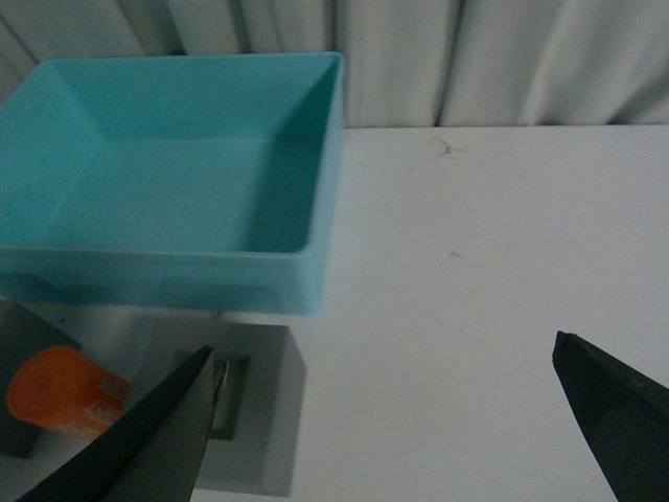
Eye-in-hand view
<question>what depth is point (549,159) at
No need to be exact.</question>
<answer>Approx. 44 cm</answer>
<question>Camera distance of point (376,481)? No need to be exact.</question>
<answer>Approx. 28 cm</answer>
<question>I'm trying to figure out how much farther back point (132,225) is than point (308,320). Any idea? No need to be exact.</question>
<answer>Approx. 7 cm</answer>
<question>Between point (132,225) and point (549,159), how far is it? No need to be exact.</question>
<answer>Approx. 45 cm</answer>
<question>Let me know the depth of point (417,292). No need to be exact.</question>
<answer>Approx. 36 cm</answer>
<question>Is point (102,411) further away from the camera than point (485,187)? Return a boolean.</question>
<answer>False</answer>
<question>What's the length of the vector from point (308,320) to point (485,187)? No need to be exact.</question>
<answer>Approx. 23 cm</answer>
